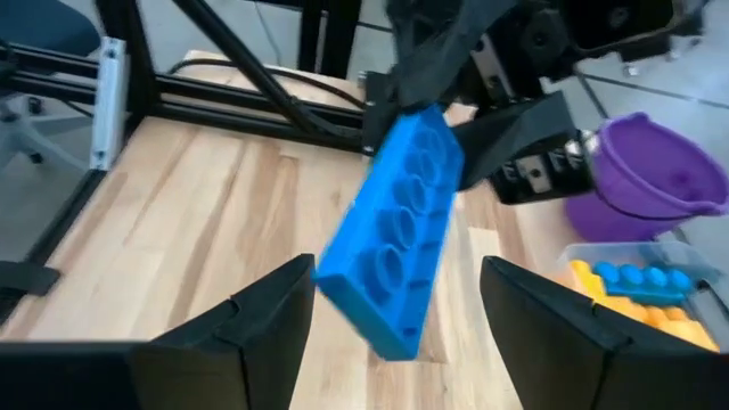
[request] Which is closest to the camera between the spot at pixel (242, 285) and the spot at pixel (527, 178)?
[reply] The spot at pixel (527, 178)
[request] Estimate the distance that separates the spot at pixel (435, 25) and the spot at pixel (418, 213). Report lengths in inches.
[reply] 4.1 inches
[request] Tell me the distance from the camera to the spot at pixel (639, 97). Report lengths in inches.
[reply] 111.1 inches
